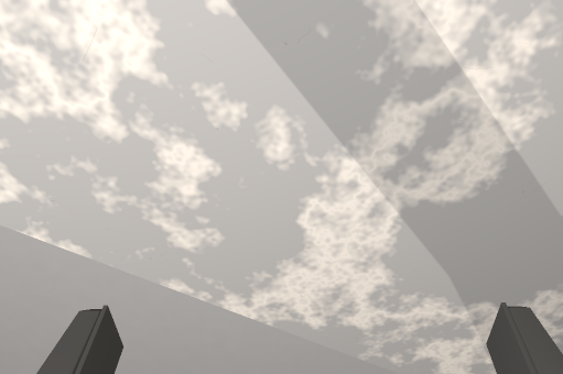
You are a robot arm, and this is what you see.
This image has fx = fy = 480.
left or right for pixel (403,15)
Right.
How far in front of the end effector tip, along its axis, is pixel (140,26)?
29.2 cm.
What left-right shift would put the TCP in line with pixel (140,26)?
Left by 11.9 cm.
